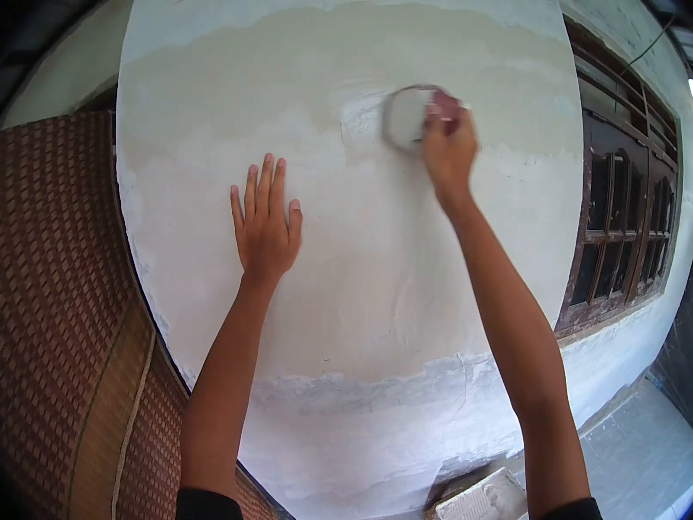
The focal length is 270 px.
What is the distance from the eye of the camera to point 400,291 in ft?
1.436

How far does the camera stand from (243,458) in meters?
0.609

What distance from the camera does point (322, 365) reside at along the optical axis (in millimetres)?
482

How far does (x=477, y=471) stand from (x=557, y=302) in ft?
3.279

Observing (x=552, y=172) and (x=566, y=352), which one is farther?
(x=566, y=352)

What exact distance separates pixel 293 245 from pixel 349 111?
0.679 ft

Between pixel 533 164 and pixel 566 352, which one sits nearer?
pixel 533 164

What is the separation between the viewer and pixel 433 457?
0.682 metres

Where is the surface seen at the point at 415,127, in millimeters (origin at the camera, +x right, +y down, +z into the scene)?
(89, -175, 310)

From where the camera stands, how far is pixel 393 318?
1.492 feet

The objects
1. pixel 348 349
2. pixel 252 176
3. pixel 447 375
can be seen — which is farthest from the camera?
pixel 447 375

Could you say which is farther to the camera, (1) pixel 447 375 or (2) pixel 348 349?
(1) pixel 447 375

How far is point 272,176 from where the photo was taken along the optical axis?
13.60 inches

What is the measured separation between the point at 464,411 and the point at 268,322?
558 mm

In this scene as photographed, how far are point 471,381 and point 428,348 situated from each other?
18.8 cm

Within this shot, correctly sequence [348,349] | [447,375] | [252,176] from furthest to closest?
[447,375]
[348,349]
[252,176]

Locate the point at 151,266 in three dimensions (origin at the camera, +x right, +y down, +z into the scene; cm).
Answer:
(-35.5, 0.9, 38.8)

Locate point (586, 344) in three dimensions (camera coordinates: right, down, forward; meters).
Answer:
(0.762, 0.266, 0.552)

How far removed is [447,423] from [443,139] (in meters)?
0.699

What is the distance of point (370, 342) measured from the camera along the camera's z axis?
46.9 cm

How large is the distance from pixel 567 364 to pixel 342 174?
89.1 cm

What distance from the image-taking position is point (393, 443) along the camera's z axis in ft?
2.010

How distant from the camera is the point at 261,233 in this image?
0.355 meters
